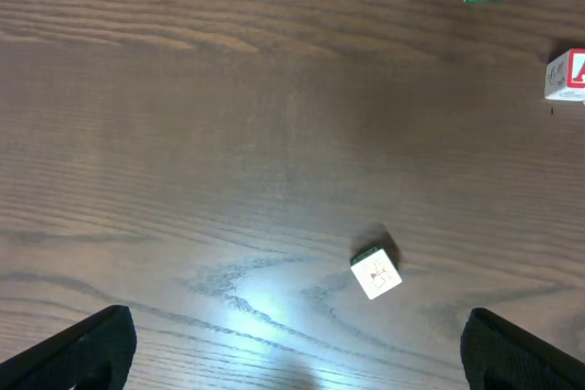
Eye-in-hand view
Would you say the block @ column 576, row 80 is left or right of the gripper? right
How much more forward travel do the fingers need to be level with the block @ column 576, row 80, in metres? 0.209
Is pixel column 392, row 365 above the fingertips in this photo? no
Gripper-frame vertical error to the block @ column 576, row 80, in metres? up 0.035
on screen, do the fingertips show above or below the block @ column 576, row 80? below
